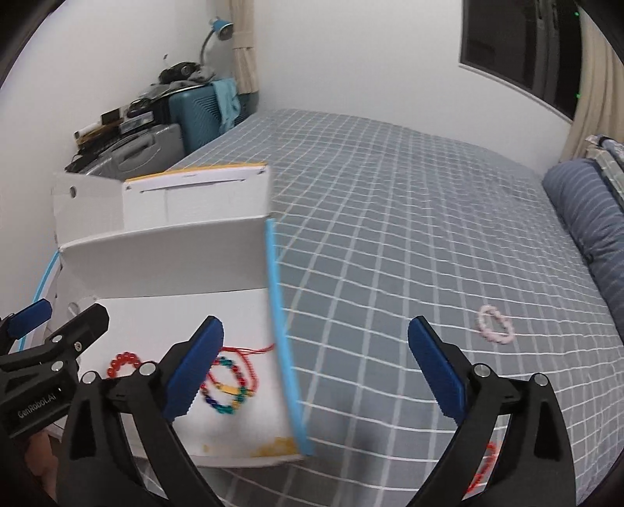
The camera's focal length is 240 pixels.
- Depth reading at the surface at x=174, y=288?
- It's 29.4 cm away.
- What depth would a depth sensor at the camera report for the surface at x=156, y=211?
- Its depth is about 41.6 cm.
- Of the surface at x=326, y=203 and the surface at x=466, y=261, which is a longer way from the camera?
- The surface at x=326, y=203 lies farther out.
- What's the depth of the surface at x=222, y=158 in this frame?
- I'd say 71.6 cm.
